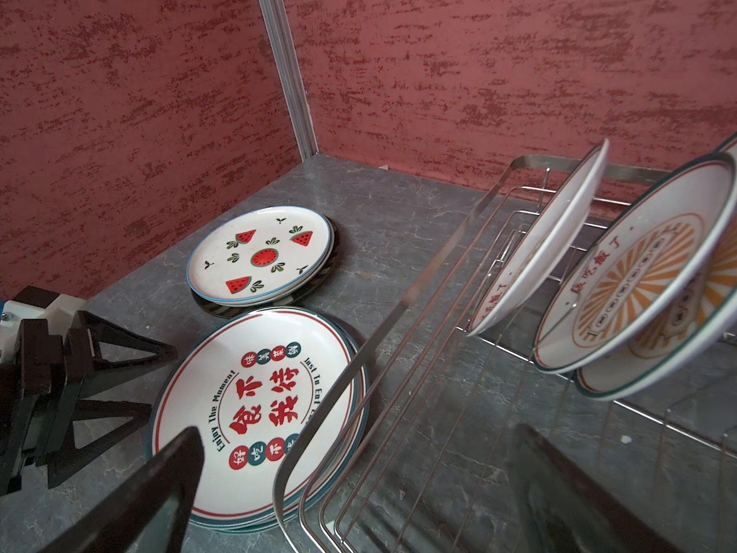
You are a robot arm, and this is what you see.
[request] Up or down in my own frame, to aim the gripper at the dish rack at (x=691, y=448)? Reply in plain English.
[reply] In the end effector's frame, the vertical direction toward the dish rack at (x=691, y=448) is down.
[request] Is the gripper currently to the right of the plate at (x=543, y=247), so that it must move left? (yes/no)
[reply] no
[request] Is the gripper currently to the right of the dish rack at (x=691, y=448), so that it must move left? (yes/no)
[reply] no
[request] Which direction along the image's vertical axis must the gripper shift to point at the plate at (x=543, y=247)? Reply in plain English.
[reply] In the gripper's camera frame, the direction toward the plate at (x=543, y=247) is up.
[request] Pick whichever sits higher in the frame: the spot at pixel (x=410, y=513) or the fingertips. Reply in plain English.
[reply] In the frame, the fingertips appear higher than the spot at pixel (x=410, y=513).
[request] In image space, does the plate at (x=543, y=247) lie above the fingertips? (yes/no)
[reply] Yes.
